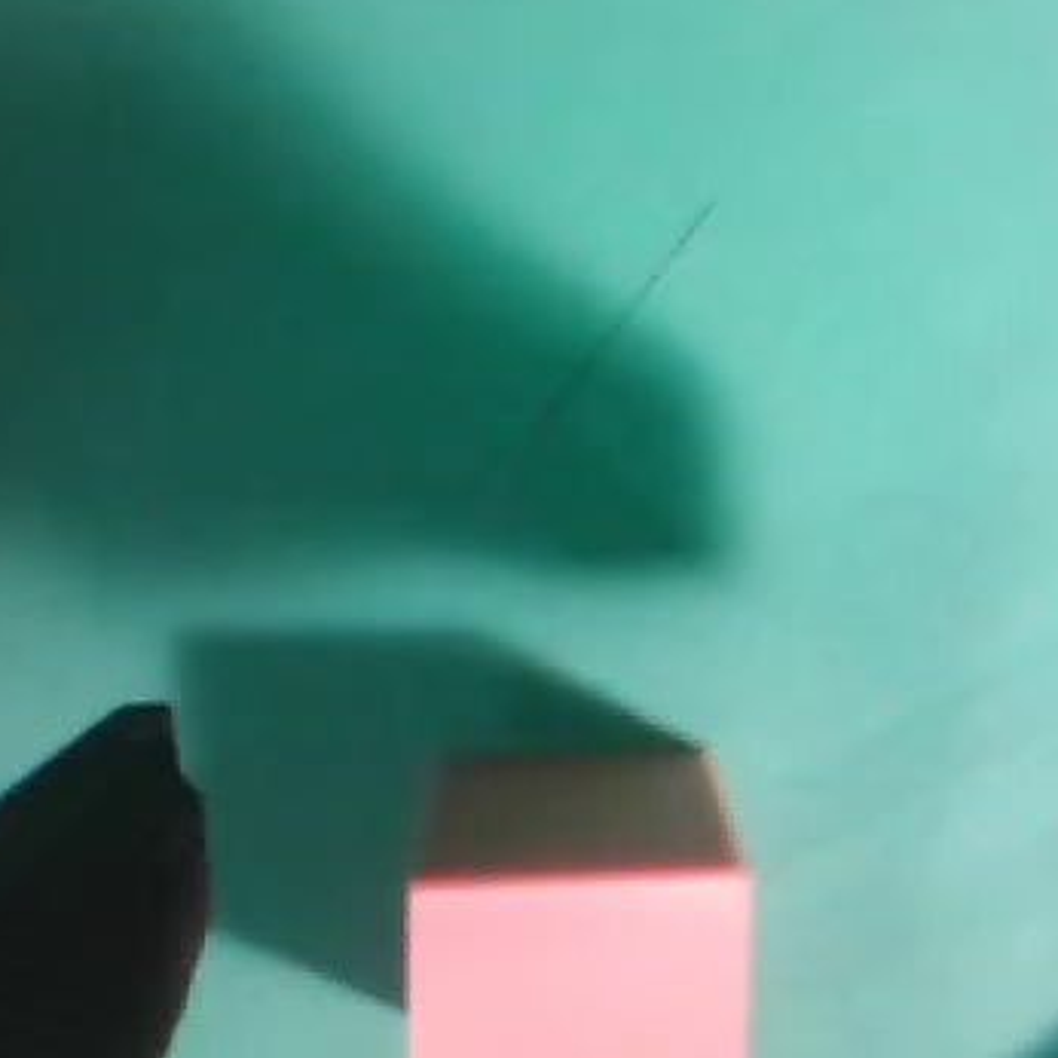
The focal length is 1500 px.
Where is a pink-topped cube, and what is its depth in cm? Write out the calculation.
Position in the image: (579, 940)
Edge pixels: (408, 954), (750, 954)
Size in the image = 750 - 408 = 342 px
True size: about 2.9 cm
Distance from the camera = focal length * true size / size in the image = 1500 * 2.9 / 342 = 12.7 cm
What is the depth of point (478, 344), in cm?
15.6
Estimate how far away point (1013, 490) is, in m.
0.16
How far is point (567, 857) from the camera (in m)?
0.13
